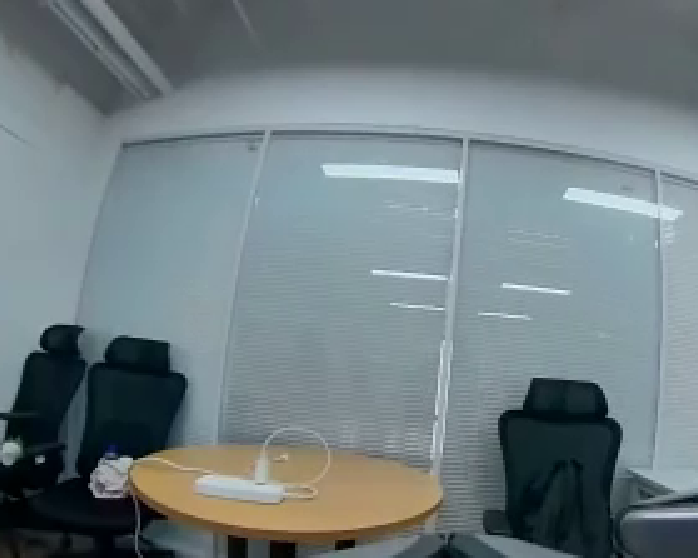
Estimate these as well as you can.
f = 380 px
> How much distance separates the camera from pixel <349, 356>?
1744 millimetres
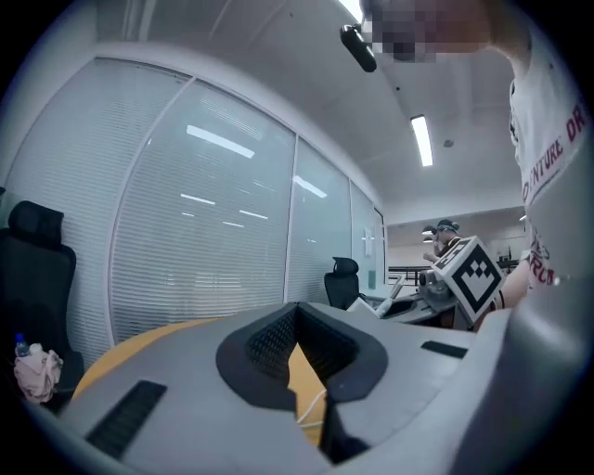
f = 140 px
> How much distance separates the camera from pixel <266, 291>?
914 millimetres
